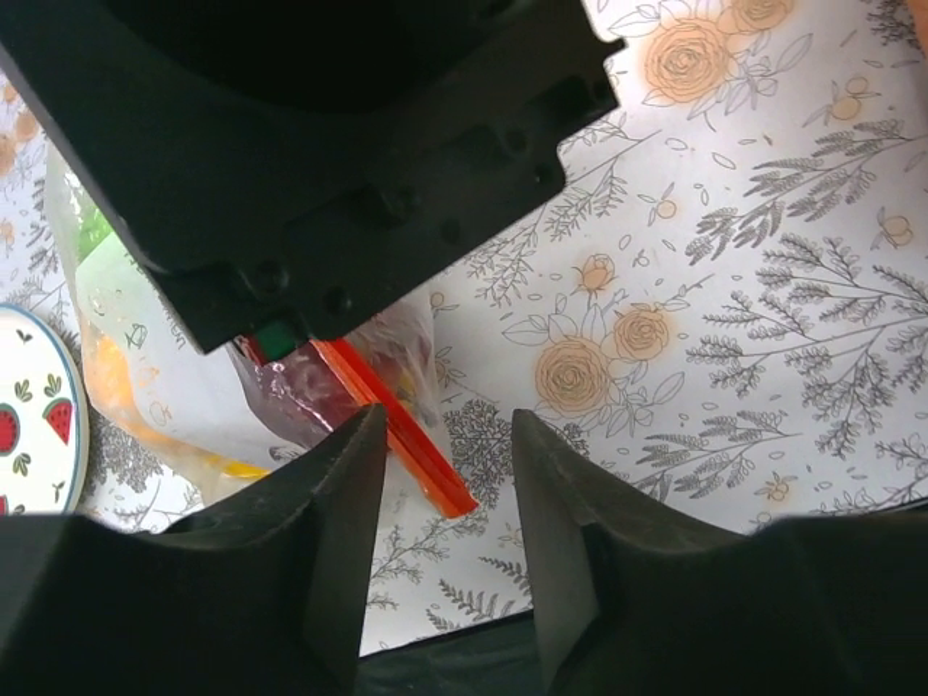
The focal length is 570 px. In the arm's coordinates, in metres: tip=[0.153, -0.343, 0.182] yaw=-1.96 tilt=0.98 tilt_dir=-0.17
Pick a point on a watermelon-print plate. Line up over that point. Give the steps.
Watermelon-print plate: at (44, 405)
Going straight down, the gripper lands at: (544, 408)
Offset right in the picture ≈ -0.383 m
Offset up in the picture ≈ -0.005 m
Picture right, in the arm's axes = (cos(yaw), sin(yaw)) = (cos(-1.96), sin(-1.96)) = (-0.379, -0.925)
Picture up, in the arm's axes = (-sin(yaw), cos(yaw)) = (0.925, -0.379)
Move = offset right · picture right + offset up · picture up = -0.383 · (-0.379, -0.925) + (-0.005) · (0.925, -0.379) = (0.141, 0.356) m
Goal = tip + move = (0.153, -0.343) + (0.141, 0.356) = (0.294, 0.013) m
Length of the move = √(0.141² + 0.356²) = 0.383 m
Lined up already (within 0.02 m)? 0.383 ≥ 0.02, so no
